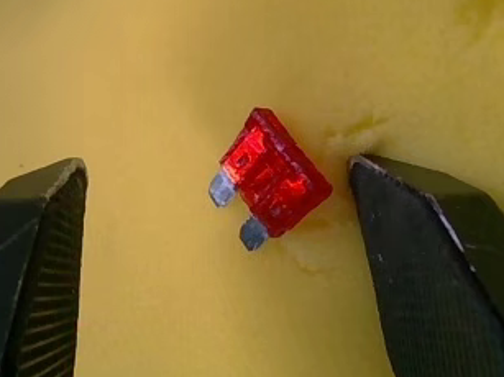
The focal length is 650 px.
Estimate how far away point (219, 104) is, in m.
0.124
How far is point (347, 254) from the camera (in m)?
0.100
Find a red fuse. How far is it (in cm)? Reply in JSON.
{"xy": [273, 172], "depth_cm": 10.1}
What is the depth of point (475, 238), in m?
0.073
